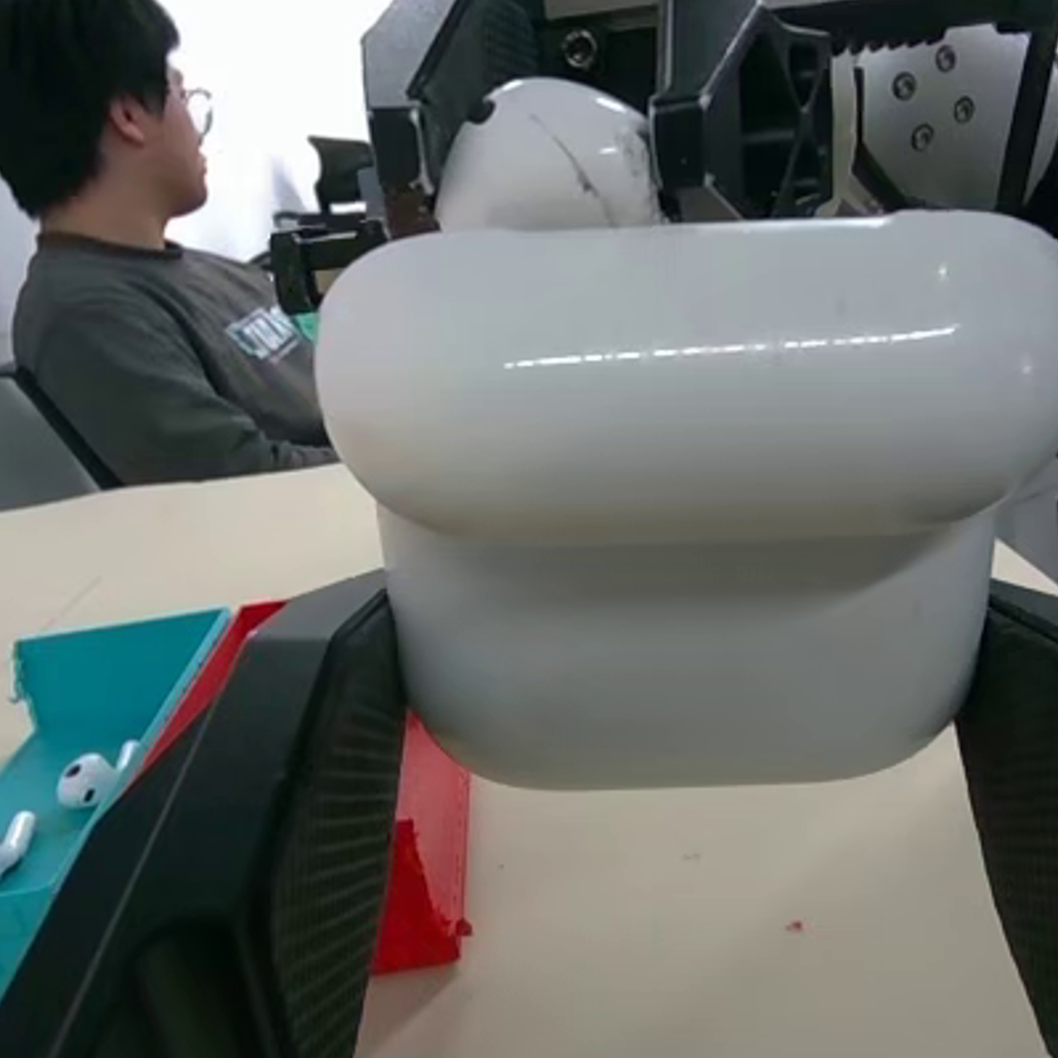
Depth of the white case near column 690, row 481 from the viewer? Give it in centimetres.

7.1 centimetres

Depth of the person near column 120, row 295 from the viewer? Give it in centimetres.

95.8 centimetres

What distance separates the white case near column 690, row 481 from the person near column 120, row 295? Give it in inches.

40.1 inches

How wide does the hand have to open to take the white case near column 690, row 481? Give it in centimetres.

4.8 centimetres

